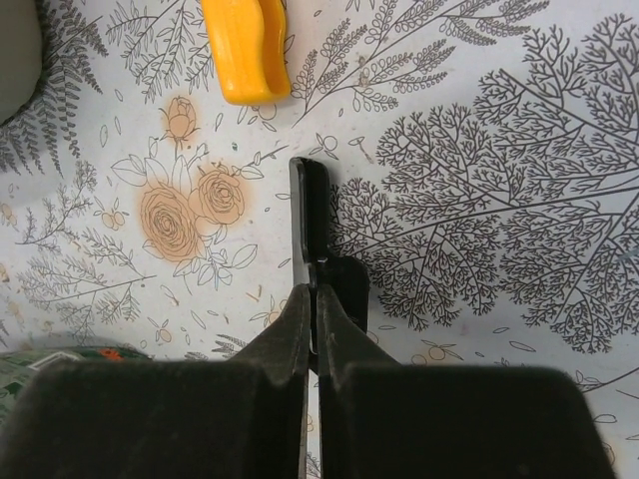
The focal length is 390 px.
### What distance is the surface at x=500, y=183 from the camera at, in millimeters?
The camera is 132 millimeters from the surface at x=500, y=183.

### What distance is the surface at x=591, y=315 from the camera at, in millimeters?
The camera is 134 millimeters from the surface at x=591, y=315.

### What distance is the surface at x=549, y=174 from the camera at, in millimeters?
The camera is 125 millimeters from the surface at x=549, y=174.

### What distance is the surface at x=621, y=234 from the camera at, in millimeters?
The camera is 122 millimeters from the surface at x=621, y=234.

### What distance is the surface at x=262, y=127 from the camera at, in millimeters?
The camera is 163 millimeters from the surface at x=262, y=127.

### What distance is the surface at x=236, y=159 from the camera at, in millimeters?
The camera is 174 millimeters from the surface at x=236, y=159.

